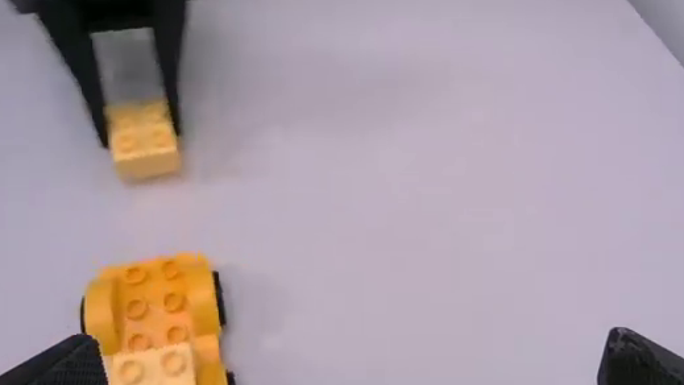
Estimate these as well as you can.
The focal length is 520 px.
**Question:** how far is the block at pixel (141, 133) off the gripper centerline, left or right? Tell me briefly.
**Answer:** About 11 cm to the left, I think.

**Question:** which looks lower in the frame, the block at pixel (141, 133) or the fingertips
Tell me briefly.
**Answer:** In the frame, the fingertips appear lower than the block at pixel (141, 133).

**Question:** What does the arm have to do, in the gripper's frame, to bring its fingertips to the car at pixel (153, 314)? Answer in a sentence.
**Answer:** Move the gripper 9 cm to the left, 9 cm down and 11 cm forward.

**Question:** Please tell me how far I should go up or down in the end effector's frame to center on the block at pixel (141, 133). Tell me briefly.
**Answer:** Shift 3 cm down.

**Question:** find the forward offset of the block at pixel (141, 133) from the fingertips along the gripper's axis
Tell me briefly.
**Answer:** Roughly 19 cm.

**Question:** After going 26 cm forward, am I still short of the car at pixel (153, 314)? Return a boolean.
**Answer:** false

